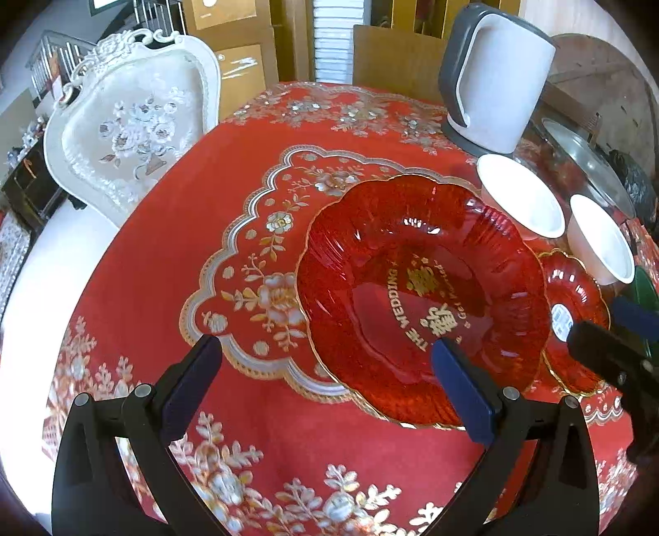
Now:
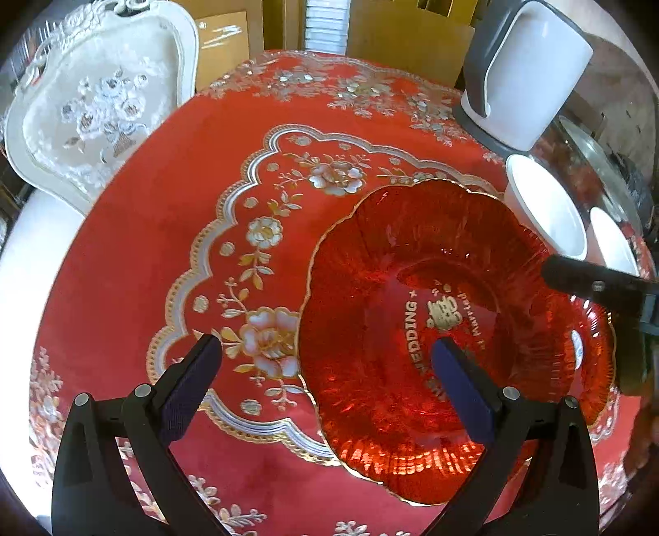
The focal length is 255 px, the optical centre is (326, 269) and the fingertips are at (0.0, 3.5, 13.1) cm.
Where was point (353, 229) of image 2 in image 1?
[339, 215]
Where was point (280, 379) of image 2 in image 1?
[286, 325]
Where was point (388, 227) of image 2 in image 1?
[370, 213]
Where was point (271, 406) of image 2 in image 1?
[277, 347]
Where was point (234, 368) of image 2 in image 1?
[250, 318]
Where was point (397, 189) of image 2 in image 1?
[375, 183]
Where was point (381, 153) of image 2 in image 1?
[373, 164]
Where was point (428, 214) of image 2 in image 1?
[401, 203]
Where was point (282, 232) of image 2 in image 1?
[293, 222]
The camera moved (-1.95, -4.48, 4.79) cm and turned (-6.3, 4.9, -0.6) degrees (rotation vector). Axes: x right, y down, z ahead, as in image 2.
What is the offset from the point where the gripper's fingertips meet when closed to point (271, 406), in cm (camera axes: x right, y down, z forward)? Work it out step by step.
Same point in image 1: (277, 347)
Lens distortion: too large to triangulate
Depth ≈ 13.4 cm
Right of the camera ≈ -3.3 cm
Down from the camera ≈ 8.1 cm
From the fingertips = (right, down, depth) − fingertips = (-3.3, 8.1, 13.4) − (0.0, 3.5, 13.1) = (-3.3, 4.6, 0.3) cm
Between the fingers? no
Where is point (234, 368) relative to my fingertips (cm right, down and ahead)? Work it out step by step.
Same point in image 1: (250, 318)
Lens distortion: too large to triangulate
Depth ≈ 14.1 cm
Right of the camera ≈ -5.7 cm
Down from the camera ≈ 6.1 cm
From the fingertips = (right, down, depth) − fingertips = (-5.7, 6.1, 14.1) − (0.0, 3.5, 13.1) = (-5.7, 2.6, 1.0) cm
Between the fingers? no
